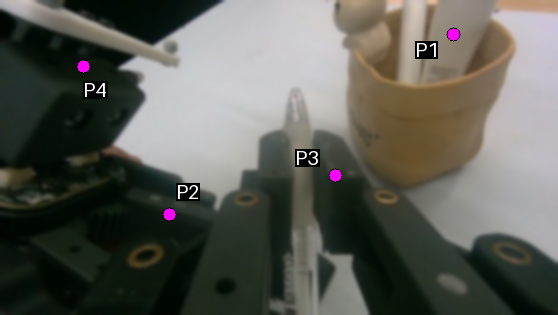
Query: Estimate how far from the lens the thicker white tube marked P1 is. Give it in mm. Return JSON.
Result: {"estimate_mm": 132}
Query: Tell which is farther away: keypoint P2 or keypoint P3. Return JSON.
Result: {"estimate": "keypoint P2"}
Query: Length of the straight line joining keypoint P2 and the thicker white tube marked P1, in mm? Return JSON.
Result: {"estimate_mm": 151}
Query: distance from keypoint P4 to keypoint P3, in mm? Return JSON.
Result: {"estimate_mm": 94}
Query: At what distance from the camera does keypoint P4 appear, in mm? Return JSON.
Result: {"estimate_mm": 99}
